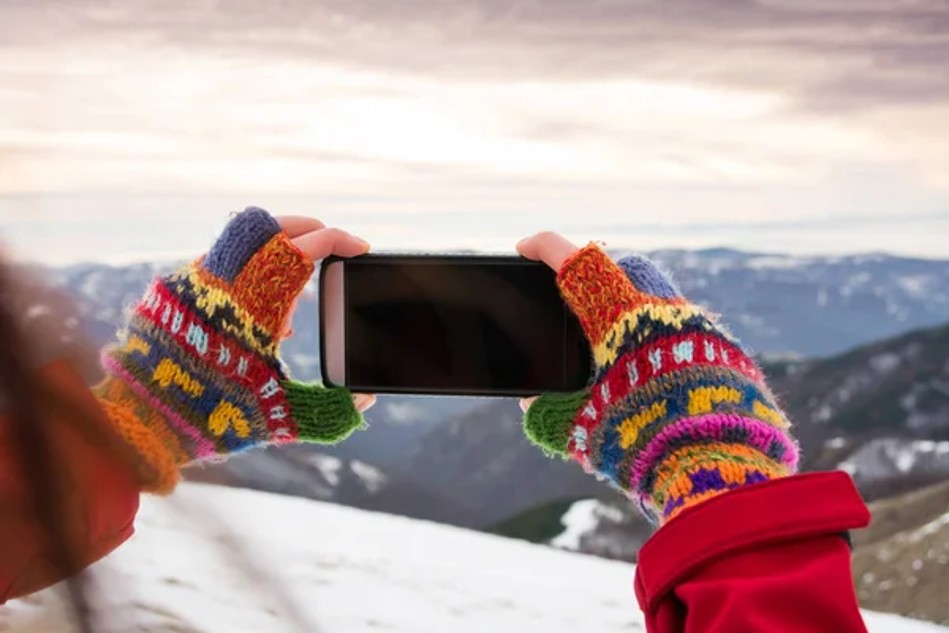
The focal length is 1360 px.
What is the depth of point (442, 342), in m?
0.772
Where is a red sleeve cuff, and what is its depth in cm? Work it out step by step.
Pixel: (747, 527)
Opposite edges: (636, 567), (856, 488)
Size in the image = √((856 − 636)² + (567 − 488)²) = 234 px
Real size ≈ 10.4 cm
Depth = focal length × real size ÷ size in the image = 1360 × 10.4 ÷ 234 = 60.4 cm
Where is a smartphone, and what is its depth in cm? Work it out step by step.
Pixel: (446, 326)
Opposite edges: (320, 317), (586, 339)
Size in the image = √((586 − 320)² + (339 − 317)²) = 267 px
Real size ≈ 15.2 cm
Depth = focal length × real size ÷ size in the image = 1360 × 15.2 ÷ 267 = 77.4 cm
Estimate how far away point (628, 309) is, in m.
0.738
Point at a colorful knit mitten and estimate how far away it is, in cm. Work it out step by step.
Pixel: (660, 394)
Opposite edges: (562, 271), (733, 486)
Size in the image = √((733 − 562)² + (486 − 271)²) = 275 px
Real size ≈ 14.6 cm
Depth = focal length × real size ÷ size in the image = 1360 × 14.6 ÷ 275 = 72.2 cm
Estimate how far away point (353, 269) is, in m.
0.774
